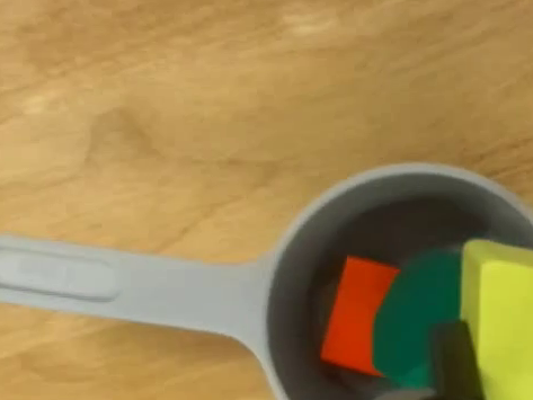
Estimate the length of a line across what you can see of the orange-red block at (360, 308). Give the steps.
Physical size ≈ 3.3 cm
Opposite edges: (349, 368), (370, 260)
Size in pixels = √((370 − 349)² + (368 − 260)²) = 110 px
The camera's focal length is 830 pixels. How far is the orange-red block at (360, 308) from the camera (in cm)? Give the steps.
Depth = focal length × physical size / size in pixels = 830 × 3.3 / 110 = 24.9 cm
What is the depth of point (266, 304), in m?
0.222
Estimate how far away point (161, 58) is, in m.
0.281
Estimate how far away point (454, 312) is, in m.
0.209
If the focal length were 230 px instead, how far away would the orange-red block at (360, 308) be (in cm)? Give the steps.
Depth = focal length × physical size / size in pixels = 230 × 3.3 / 110 = 6.9 cm
